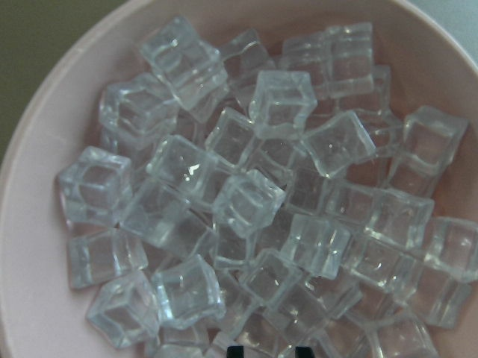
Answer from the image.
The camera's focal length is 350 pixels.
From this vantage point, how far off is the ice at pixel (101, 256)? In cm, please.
14.5 cm
